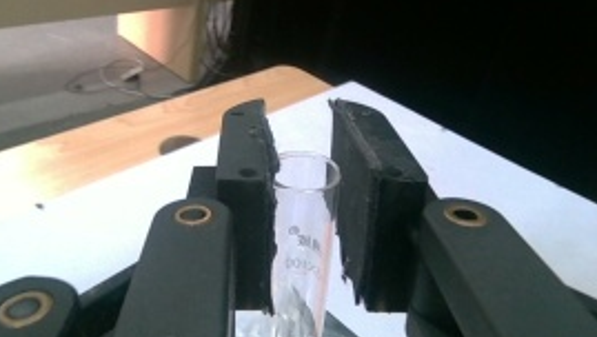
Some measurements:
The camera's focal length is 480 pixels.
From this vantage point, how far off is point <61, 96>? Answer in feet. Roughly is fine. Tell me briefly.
5 feet or so.
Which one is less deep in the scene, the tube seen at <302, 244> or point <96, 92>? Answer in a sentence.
Pretty sure it's the tube seen at <302, 244>.
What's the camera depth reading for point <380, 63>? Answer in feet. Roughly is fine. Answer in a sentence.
That's 4 feet.
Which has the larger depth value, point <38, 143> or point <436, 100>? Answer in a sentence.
My answer is point <436, 100>.
